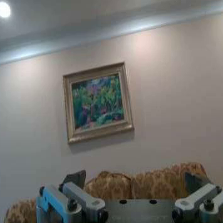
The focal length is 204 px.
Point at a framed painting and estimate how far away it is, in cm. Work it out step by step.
Location: (98, 102)
Opposite edges: (65, 108), (129, 98)
Size in pixels = √((129 - 65)² + (108 - 98)²) = 65 px
True size ≈ 77.8 cm
Depth = focal length × true size / size in pixels = 204 × 77.8 / 65 = 244.2 cm
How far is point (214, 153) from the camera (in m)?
2.30
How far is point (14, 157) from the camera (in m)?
2.36
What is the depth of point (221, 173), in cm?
225.5
